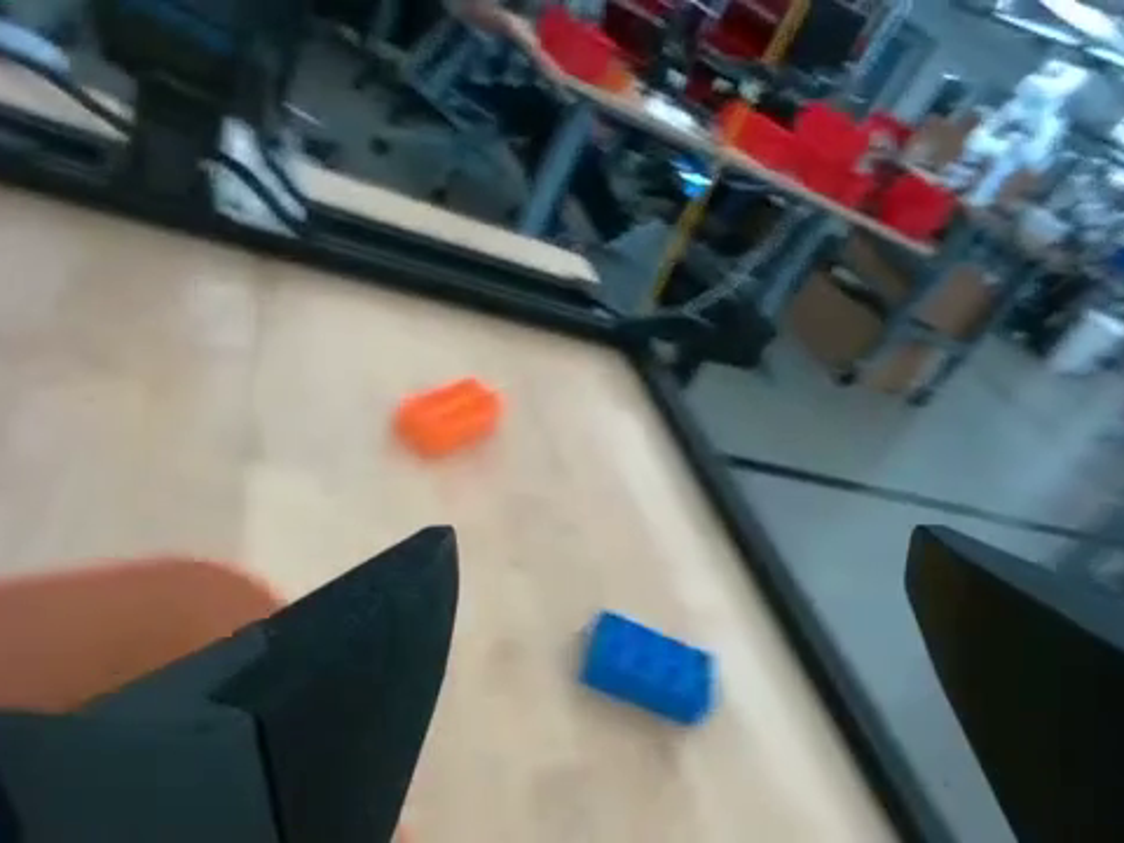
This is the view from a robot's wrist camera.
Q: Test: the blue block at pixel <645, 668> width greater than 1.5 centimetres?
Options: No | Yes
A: Yes
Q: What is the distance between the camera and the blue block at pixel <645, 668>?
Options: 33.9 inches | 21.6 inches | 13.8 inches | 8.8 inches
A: 13.8 inches
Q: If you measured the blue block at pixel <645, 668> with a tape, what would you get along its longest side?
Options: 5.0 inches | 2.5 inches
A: 2.5 inches
